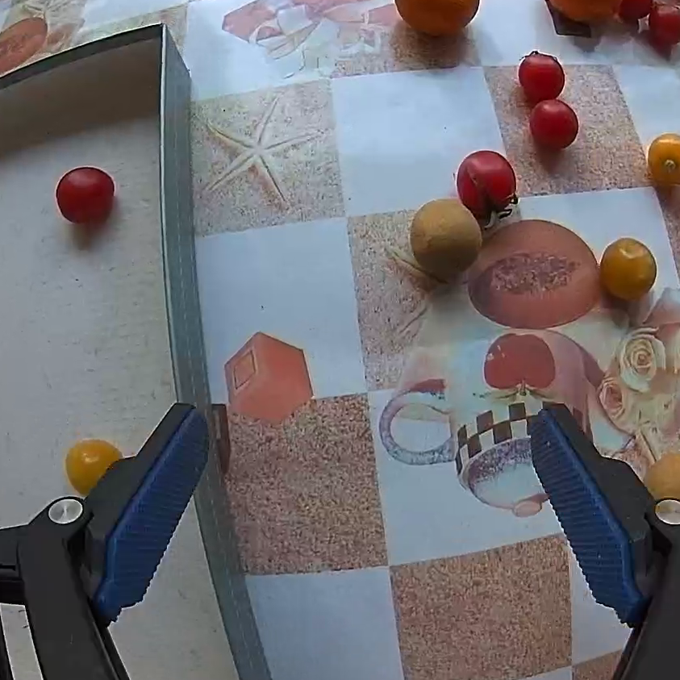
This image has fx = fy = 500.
Estimate the distance between the camera and the tray. Measure in cm. Roughly is fine. Number only.
17

Would a 5cm slot accommodate the tan round fruit @ (x=446, y=236) widthwise?
Yes

What distance is the tan round fruit @ (x=446, y=236) from the camera at? Measure in cm. Roughly is fine. Number only.
16

how far away is the red cherry tomato @ (x=83, y=193) from the camera in this shot
Measure in cm. Roughly is fine. Number only.
17

